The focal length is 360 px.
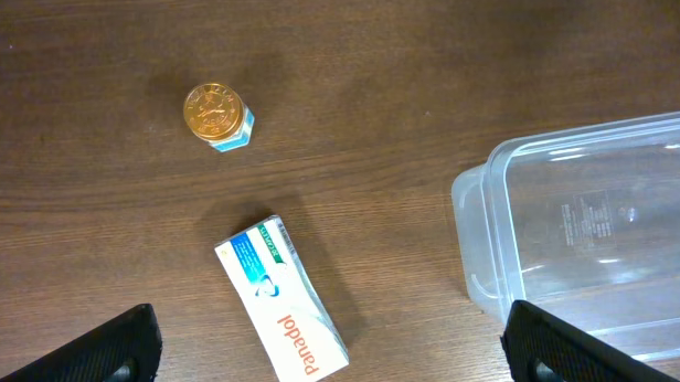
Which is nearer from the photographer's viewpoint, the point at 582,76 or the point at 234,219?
the point at 234,219

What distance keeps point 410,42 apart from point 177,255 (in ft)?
0.855

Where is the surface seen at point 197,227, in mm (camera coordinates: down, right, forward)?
(30, -115, 286)

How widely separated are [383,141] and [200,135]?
142 mm

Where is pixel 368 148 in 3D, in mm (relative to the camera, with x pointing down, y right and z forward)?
(-35, 23, 297)

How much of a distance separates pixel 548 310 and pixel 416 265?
11.5cm

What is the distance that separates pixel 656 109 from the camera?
309 mm

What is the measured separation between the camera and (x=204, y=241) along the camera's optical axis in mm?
286

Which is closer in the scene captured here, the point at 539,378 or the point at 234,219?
the point at 539,378

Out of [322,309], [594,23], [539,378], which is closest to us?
[539,378]

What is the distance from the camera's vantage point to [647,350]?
294mm

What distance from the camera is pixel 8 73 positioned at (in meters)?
0.289

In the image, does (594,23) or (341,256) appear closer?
(341,256)

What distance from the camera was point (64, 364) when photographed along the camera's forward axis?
6.3 centimetres

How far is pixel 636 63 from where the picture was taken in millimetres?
312

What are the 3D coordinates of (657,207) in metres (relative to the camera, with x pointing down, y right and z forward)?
(0.014, 0.268, 0.303)

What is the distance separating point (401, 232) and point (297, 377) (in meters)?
0.134

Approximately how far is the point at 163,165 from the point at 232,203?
0.064 meters

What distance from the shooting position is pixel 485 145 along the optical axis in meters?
0.301

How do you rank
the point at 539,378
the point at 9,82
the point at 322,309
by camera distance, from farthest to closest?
the point at 9,82 > the point at 322,309 > the point at 539,378

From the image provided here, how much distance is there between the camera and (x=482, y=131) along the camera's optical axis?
0.302m

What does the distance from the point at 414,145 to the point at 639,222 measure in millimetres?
202

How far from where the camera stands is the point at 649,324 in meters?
0.295
